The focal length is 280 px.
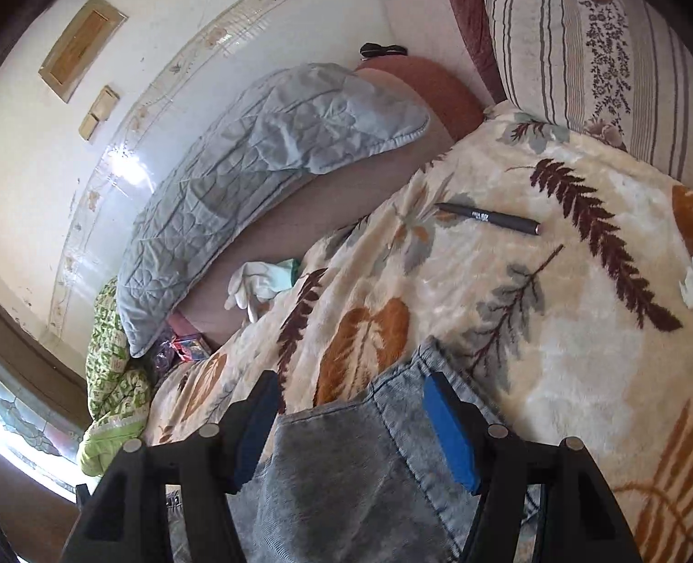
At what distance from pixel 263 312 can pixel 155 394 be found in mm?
416

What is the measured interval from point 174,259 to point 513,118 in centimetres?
58.6

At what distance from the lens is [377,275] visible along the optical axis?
326mm

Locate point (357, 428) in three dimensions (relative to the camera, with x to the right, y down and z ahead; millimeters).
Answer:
(8, 112, 194)

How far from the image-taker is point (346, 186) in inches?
17.25

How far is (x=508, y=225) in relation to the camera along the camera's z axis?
0.231 m

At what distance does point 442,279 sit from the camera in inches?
10.12

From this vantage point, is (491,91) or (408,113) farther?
(491,91)

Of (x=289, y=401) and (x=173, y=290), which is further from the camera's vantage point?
(x=173, y=290)

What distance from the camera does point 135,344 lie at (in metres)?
0.445

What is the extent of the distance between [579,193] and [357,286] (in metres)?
0.271

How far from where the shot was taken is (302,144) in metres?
0.337

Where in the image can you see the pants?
(358,472)

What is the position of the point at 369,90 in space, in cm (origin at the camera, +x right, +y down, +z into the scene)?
(3.0, -26.2, 31.8)

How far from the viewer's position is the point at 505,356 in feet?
0.563

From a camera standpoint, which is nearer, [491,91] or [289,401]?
[289,401]

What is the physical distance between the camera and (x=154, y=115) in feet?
1.754

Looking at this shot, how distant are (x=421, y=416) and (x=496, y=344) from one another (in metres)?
0.076

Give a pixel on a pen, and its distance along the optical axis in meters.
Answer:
[488, 218], 0.252 meters
